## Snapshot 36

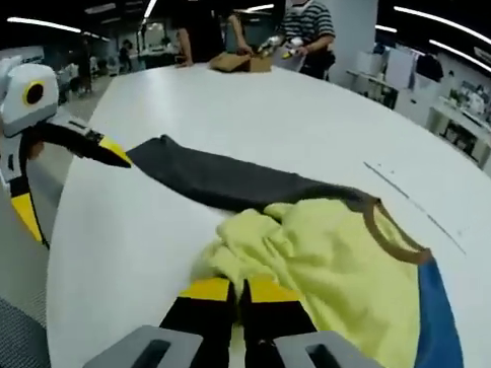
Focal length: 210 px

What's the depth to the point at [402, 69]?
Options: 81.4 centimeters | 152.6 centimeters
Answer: 152.6 centimeters
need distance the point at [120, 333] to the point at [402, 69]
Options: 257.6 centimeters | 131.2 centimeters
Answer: 257.6 centimeters
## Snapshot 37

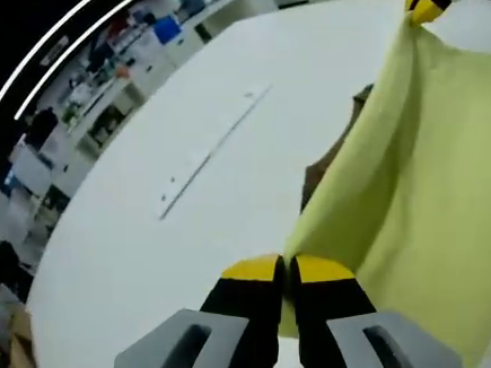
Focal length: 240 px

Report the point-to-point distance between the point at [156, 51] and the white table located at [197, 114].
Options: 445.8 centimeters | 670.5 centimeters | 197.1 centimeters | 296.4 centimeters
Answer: 197.1 centimeters
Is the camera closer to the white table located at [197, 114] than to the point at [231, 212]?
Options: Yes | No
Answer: No
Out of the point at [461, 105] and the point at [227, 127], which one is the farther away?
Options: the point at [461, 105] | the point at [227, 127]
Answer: the point at [227, 127]
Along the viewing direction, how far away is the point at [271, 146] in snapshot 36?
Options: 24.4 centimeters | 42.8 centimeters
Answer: 42.8 centimeters
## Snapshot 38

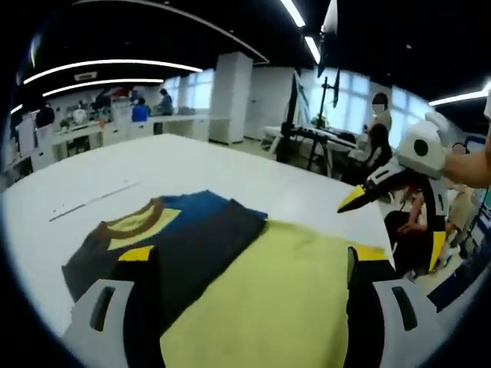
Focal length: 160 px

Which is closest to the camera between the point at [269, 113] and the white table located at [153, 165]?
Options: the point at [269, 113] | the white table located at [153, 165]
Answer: the white table located at [153, 165]
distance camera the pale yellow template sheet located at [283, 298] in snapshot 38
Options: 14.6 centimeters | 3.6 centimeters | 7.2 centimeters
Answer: 14.6 centimeters
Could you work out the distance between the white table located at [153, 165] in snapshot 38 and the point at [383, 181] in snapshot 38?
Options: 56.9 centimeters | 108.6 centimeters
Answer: 56.9 centimeters
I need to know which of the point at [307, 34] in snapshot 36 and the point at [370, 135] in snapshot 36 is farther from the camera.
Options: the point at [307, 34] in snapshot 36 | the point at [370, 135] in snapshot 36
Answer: the point at [307, 34] in snapshot 36
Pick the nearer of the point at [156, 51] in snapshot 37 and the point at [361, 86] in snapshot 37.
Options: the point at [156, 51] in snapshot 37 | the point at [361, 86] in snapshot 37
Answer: the point at [361, 86] in snapshot 37
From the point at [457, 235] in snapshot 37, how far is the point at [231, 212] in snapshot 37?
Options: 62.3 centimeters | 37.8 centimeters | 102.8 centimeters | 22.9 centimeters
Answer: 22.9 centimeters
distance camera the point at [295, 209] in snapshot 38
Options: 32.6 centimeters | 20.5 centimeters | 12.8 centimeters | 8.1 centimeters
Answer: 32.6 centimeters
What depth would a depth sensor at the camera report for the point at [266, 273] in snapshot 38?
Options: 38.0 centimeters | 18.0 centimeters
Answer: 18.0 centimeters
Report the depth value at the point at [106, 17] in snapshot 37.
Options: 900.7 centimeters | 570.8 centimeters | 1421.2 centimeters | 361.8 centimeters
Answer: 361.8 centimeters
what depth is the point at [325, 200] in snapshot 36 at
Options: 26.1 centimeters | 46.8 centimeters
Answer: 26.1 centimeters
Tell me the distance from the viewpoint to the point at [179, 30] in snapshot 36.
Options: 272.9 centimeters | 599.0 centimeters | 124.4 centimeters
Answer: 124.4 centimeters
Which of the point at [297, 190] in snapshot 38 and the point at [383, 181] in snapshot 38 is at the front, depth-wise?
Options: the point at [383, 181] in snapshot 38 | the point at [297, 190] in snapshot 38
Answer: the point at [383, 181] in snapshot 38
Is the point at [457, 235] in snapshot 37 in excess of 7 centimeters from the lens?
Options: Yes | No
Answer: Yes
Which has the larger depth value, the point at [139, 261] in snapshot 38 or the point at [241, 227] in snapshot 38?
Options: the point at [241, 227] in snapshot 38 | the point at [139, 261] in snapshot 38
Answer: the point at [241, 227] in snapshot 38
